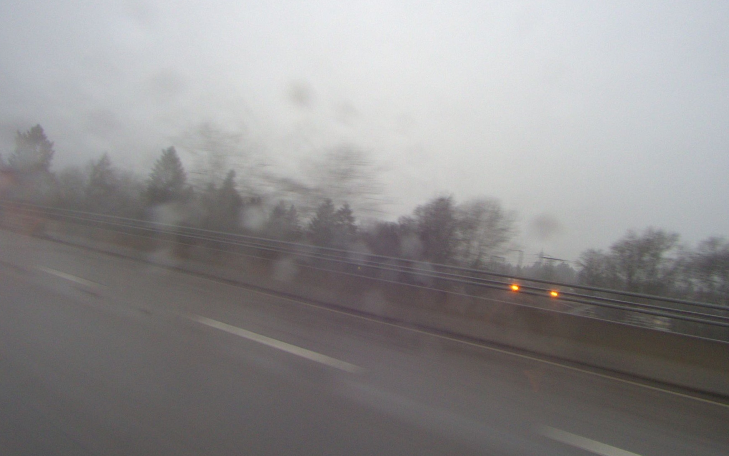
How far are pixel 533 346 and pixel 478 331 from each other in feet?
3.48

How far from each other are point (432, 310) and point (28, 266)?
9.24 m

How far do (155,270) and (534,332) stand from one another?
10.9 m

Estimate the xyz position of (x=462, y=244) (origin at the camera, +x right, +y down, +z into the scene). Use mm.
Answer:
(11408, 1813, 47967)

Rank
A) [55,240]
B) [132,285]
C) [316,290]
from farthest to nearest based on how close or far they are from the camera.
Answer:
[55,240] → [316,290] → [132,285]

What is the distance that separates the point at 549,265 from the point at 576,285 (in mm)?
44543

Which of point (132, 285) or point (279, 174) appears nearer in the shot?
point (132, 285)

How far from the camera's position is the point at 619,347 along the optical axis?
6910 millimetres

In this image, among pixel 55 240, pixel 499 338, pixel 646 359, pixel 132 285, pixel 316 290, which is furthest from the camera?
pixel 55 240

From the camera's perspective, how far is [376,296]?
373 inches

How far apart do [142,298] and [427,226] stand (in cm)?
4580

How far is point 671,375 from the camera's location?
6.39 meters

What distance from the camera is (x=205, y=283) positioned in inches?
434

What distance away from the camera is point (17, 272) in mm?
9339

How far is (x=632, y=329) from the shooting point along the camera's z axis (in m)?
6.88

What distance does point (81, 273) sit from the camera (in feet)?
32.1

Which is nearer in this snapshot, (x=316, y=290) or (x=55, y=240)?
(x=316, y=290)

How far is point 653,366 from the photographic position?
6579mm

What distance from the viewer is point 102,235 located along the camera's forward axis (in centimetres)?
1600

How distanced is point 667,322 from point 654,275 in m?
85.1

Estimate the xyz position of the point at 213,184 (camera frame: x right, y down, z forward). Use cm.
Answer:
(-847, -235, 2343)

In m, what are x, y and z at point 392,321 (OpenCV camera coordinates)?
(0.60, 1.96, 8.91)
